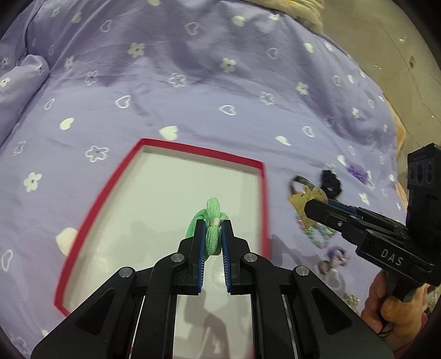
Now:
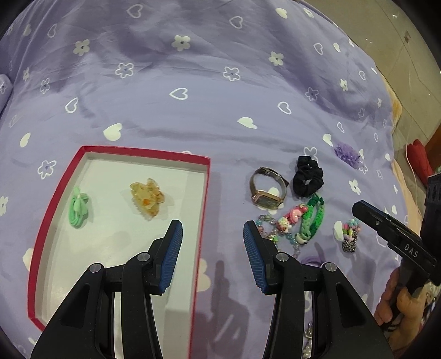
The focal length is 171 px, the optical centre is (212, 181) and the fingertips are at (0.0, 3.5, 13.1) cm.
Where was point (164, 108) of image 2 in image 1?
[215, 119]
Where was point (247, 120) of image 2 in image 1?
[282, 138]
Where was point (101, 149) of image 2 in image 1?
[162, 144]
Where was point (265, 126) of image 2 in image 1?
[295, 145]
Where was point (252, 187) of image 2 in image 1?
[293, 190]
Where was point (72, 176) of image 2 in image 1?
[129, 165]
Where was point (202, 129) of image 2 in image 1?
[249, 141]
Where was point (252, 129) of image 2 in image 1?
[286, 146]
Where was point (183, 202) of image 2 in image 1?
[241, 198]
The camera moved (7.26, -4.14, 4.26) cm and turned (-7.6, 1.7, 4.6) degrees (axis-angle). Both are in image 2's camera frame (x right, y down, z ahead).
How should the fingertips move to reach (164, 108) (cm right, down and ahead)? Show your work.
Match in image 1: (215, 119)
Lens distortion: too large to triangulate
Estimated depth ≈ 28.2 cm
Right of the camera ≈ -8.8 cm
Down from the camera ≈ -13.4 cm
From the fingertips = (right, down, depth) - fingertips = (-8.8, -13.4, 28.2) - (0.0, 3.5, 13.1) = (-8.8, -16.9, 15.1) cm
Would closing now pinch that exact spot? no
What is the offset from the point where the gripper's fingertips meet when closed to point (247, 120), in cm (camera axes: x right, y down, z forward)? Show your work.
Match in image 1: (282, 138)
Lens distortion: too large to triangulate
Estimated depth ≈ 30.3 cm
Right of the camera ≈ 6.5 cm
Down from the camera ≈ -11.5 cm
From the fingertips = (right, down, depth) - fingertips = (6.5, -11.5, 30.3) - (0.0, 3.5, 13.1) = (6.5, -15.0, 17.2) cm
Would closing now pinch that exact spot? no
